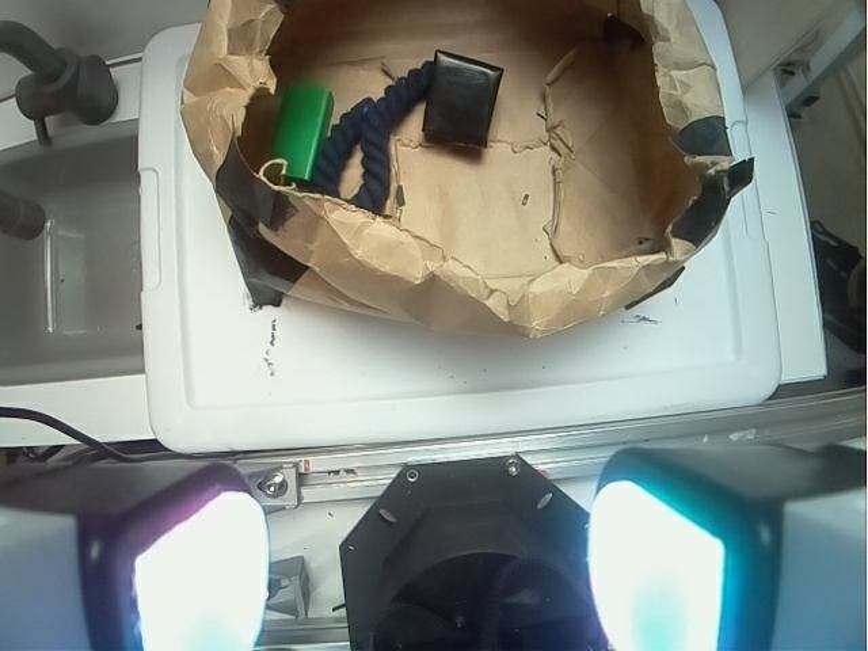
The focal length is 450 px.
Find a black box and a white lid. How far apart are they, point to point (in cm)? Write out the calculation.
Black box: pixel (461, 96), depth ≈ 26.5 cm
White lid: pixel (448, 381), depth ≈ 28.1 cm
Gap in the image plane ≈ 17.3 cm
Depth gap = 28.1 - 26.5 = 1.6 cm
Total distance = sqrt(gap in the image plane^2 + depth gap^2) = sqrt(17.3^2 + 1.6^2) = 17.4 cm
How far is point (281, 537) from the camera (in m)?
0.277
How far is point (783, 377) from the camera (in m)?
0.279
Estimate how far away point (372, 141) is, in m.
0.281
